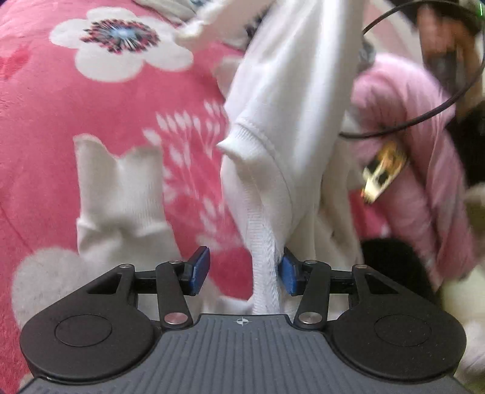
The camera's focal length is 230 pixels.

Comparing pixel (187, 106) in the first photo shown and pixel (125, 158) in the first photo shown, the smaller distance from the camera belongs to pixel (125, 158) in the first photo shown.
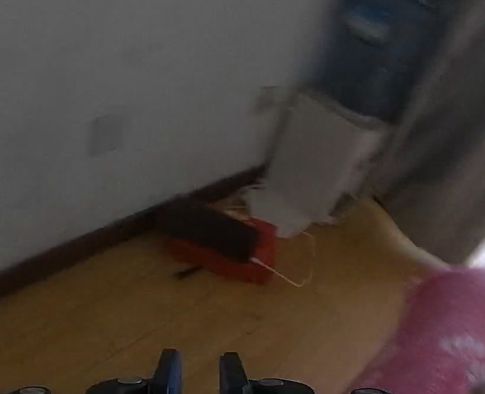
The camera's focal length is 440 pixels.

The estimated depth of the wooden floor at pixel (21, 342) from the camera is 73.9 cm.
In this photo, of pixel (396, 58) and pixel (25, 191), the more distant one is pixel (396, 58).
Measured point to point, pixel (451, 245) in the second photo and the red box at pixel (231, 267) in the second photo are 80.0 cm apart.
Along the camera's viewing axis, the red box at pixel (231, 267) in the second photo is 103.3 cm out.
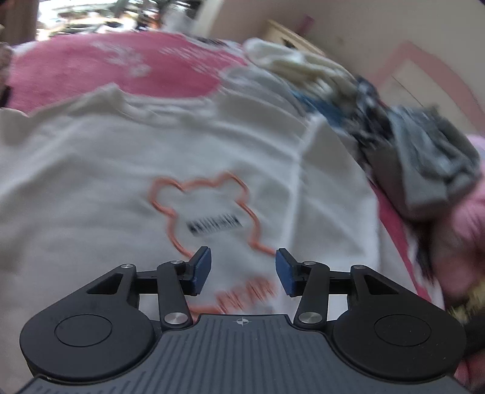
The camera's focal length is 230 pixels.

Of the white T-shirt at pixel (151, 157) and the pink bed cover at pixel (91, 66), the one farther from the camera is the pink bed cover.
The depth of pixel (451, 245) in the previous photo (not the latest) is 137.0 cm.
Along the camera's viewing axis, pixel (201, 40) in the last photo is 49.7 cm out.
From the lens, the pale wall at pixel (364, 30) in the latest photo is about 105.6 cm away.
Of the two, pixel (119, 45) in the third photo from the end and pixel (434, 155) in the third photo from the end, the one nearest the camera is pixel (119, 45) in the third photo from the end.
